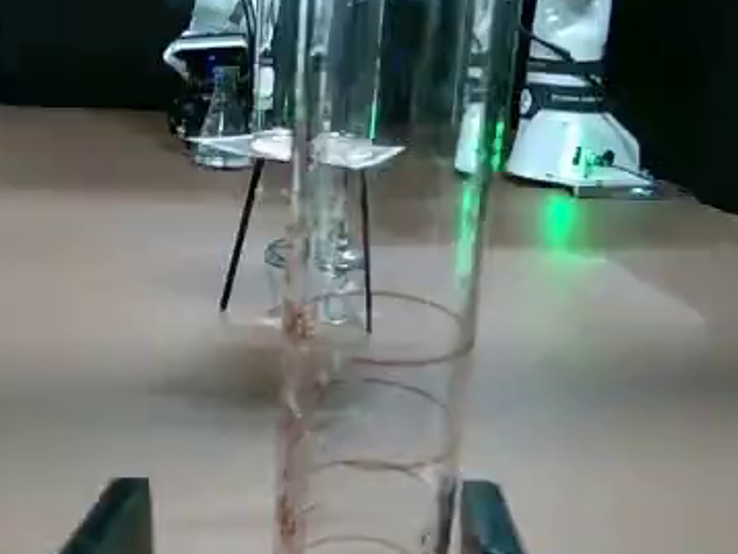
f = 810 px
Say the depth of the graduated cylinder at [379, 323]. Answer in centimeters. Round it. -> About 12 centimeters.
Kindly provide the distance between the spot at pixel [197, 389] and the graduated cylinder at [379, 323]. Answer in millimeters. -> They're about 392 millimeters apart.
